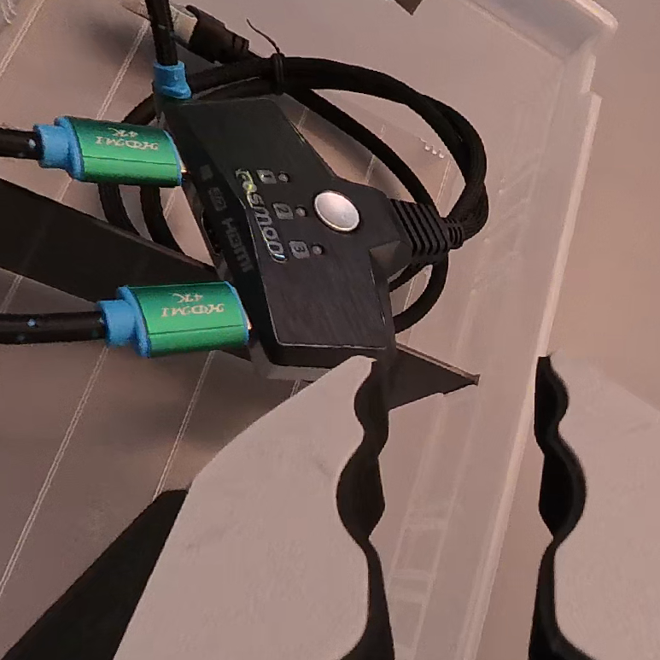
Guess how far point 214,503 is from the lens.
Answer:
9.4 centimeters
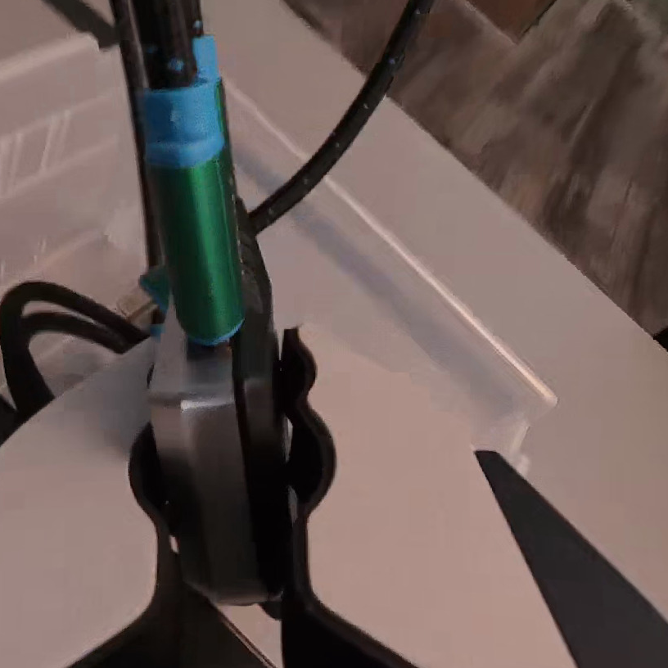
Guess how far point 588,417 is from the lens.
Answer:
44.9 centimeters
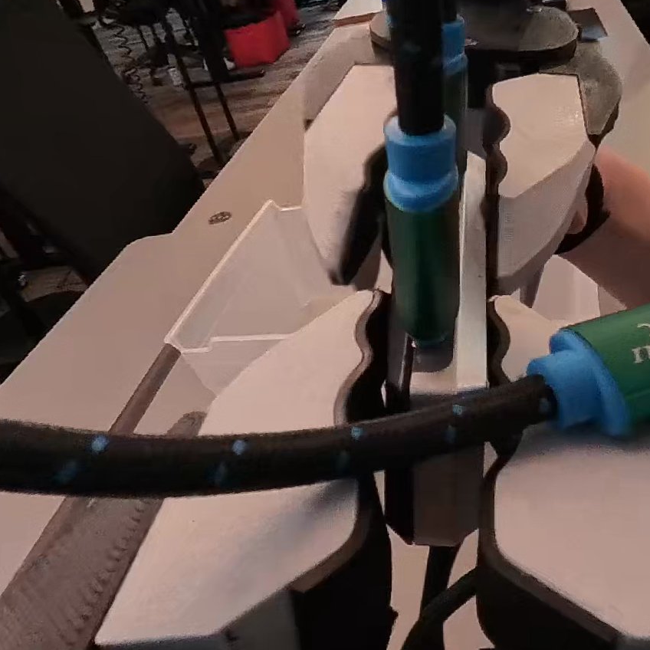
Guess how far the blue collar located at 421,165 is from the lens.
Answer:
8.2 centimeters
